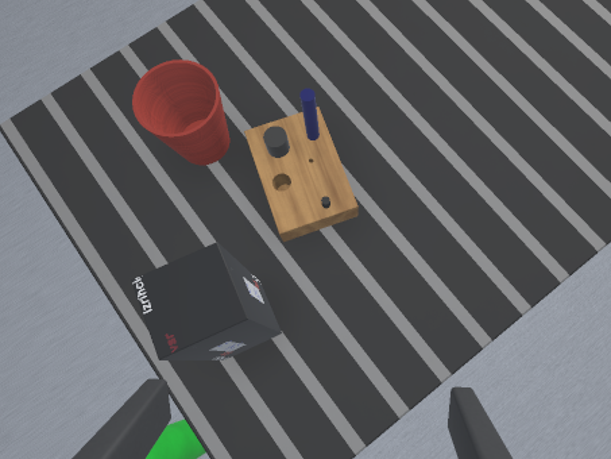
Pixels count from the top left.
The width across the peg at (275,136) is 0.023 m.
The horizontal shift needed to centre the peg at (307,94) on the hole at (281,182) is 0.060 m.
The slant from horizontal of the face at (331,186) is 0°.
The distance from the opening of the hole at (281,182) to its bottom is 0.026 m.
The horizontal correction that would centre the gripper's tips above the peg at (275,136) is 0.225 m.
